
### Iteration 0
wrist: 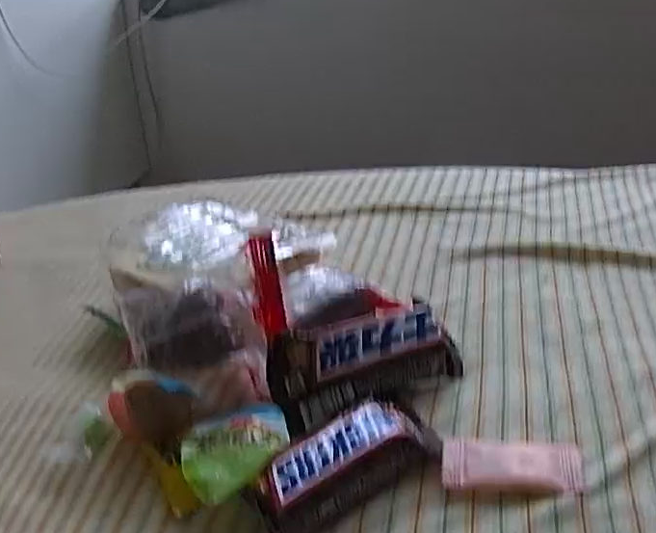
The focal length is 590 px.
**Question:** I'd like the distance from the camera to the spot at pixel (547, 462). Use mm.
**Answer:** About 185 mm.

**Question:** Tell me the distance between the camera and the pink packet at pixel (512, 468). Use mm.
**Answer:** About 183 mm.

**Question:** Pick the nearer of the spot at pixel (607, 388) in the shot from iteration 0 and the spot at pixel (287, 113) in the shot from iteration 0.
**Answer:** The spot at pixel (607, 388) in the shot from iteration 0.


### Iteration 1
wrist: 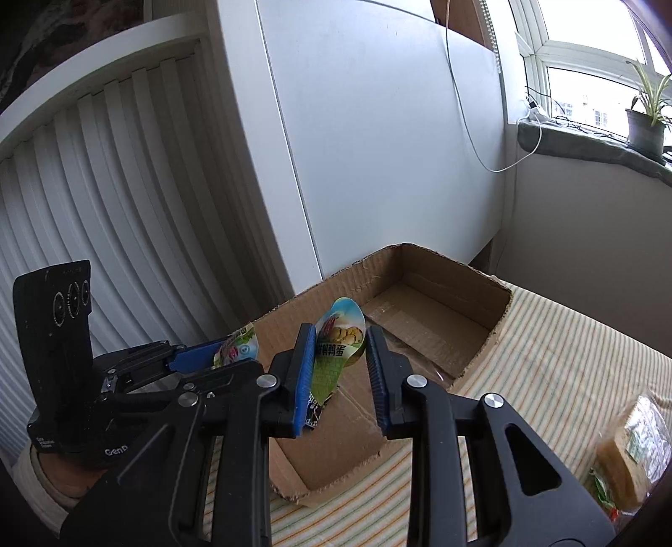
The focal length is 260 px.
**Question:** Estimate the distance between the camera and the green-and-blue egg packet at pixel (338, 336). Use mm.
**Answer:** About 106 mm.

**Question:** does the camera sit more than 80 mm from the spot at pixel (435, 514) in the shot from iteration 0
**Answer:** Yes.

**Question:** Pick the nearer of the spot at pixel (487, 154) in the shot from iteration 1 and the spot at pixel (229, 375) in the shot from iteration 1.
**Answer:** The spot at pixel (229, 375) in the shot from iteration 1.

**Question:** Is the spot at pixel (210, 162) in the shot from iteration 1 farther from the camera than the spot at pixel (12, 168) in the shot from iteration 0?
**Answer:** No.

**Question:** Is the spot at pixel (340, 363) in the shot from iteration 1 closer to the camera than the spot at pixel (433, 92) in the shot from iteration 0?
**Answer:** Yes.

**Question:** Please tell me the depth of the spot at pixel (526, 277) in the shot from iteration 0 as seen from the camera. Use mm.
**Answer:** About 298 mm.

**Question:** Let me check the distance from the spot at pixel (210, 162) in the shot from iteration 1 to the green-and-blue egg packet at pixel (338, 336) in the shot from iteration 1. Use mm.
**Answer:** About 286 mm.

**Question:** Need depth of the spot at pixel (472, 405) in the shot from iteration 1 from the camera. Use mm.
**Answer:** About 64 mm.

